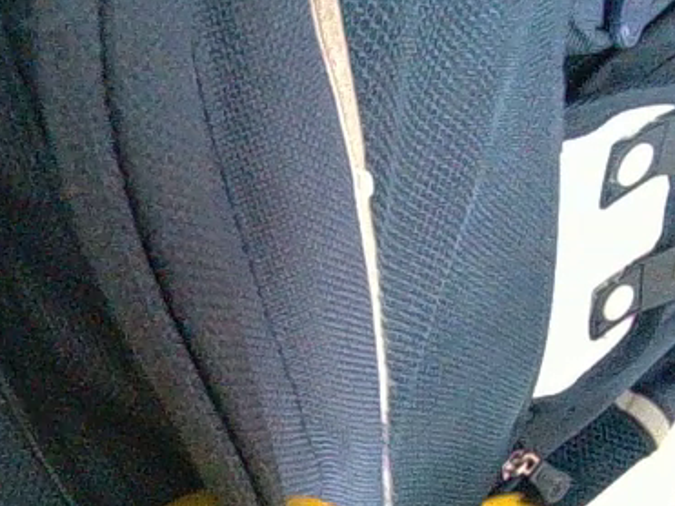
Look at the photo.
From where the picture was taken, the surface at x=80, y=80 is about 68 mm away.
Subtracting the depth of the surface at x=100, y=50 from that of the surface at x=270, y=266 gives 22 mm.
The surface at x=175, y=306 is at a depth of 74 mm.
The camera's distance to the surface at x=188, y=93 comes out to 76 mm.
The z-distance from the camera to the surface at x=108, y=501 is 94 mm.
From the lens, the surface at x=226, y=477 is about 75 mm away.
Measured point to point, the surface at x=270, y=266 and the surface at x=226, y=477 are 27 mm apart.
